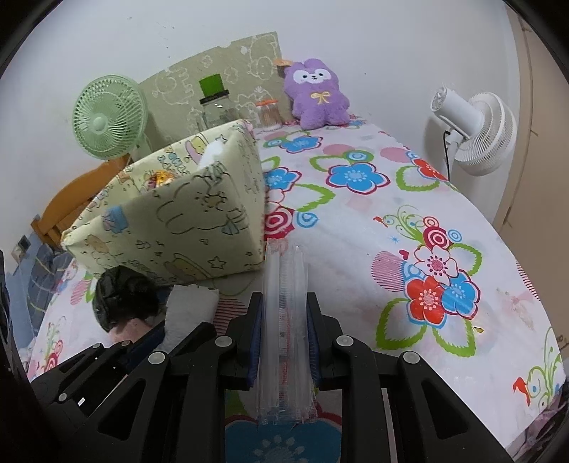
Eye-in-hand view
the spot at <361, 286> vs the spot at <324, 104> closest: The spot at <361, 286>
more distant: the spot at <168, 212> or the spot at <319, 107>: The spot at <319, 107>
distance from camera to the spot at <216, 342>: 0.075 meters
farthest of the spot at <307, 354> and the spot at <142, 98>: The spot at <142, 98>
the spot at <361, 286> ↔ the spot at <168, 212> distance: 0.145 meters
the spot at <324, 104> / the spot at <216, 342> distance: 0.495 meters
